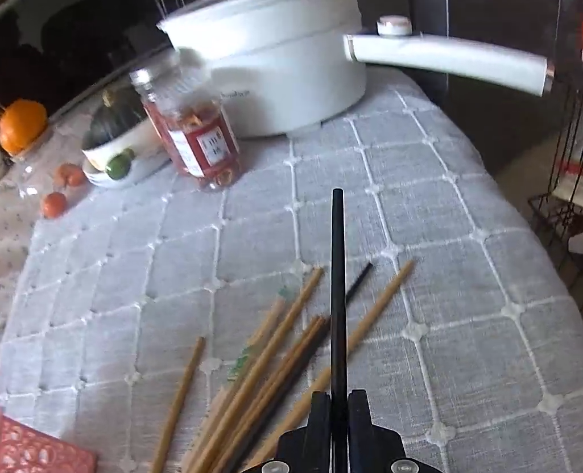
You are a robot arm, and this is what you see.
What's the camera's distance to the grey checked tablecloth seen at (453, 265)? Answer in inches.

It's about 9.2 in away.

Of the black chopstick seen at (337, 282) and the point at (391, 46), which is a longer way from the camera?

That would be the point at (391, 46).

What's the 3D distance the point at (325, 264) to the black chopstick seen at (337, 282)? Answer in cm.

~12.1 cm

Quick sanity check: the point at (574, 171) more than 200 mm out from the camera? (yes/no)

yes

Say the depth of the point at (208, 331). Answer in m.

I'd say 0.252 m.

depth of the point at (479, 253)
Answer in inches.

Around 9.2 in.

